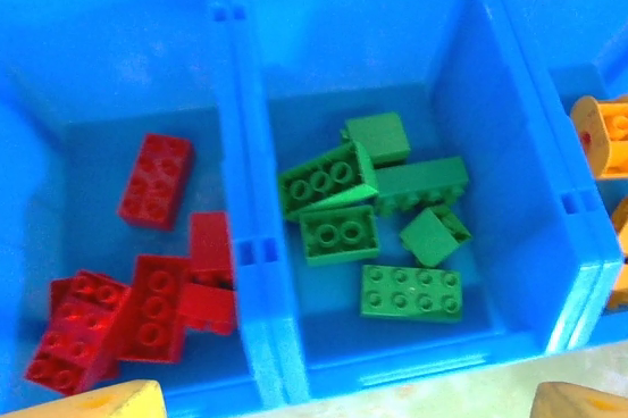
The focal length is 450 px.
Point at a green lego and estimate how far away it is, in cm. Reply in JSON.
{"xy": [337, 180], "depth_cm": 28.5}
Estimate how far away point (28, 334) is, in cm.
25.0
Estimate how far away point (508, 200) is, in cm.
25.8
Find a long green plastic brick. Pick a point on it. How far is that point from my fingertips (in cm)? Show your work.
Where the fingertips would meet: pixel (346, 376), depth ≈ 9.5 cm
Long green plastic brick: pixel (337, 236), depth ≈ 29.1 cm
Ahead = object depth − fingertip depth = 29.1 − 9.5 = 19.6 cm
Right of the fingertips ≈ -0.4 cm
Down from the fingertips ≈ -3.0 cm
Distance = √(ahead² + right² + down²) = √(19.6² + (-0.4)² + (-3.0)²) = 19.8 cm
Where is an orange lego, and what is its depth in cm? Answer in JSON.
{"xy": [612, 132], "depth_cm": 31.2}
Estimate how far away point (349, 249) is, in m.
0.292
